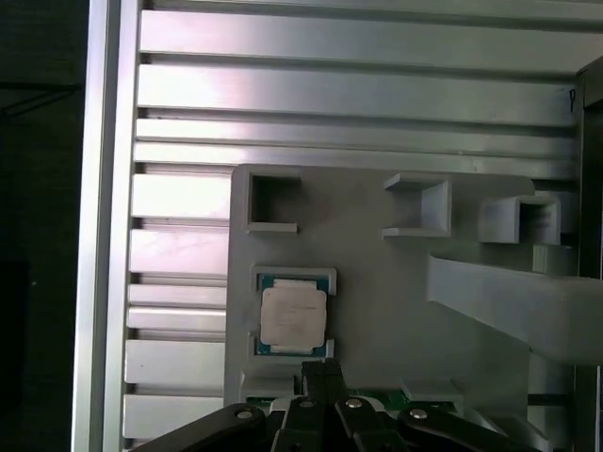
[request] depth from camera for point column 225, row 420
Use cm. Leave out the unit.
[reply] 10.2
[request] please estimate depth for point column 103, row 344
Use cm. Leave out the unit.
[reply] 26.8
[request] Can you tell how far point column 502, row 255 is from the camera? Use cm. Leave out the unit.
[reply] 26.7
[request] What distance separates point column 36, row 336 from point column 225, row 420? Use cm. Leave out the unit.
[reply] 127.7
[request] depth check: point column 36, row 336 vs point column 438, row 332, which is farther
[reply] point column 36, row 336
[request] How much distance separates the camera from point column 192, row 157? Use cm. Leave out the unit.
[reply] 27.0
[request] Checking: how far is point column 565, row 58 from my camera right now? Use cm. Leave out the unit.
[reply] 27.5
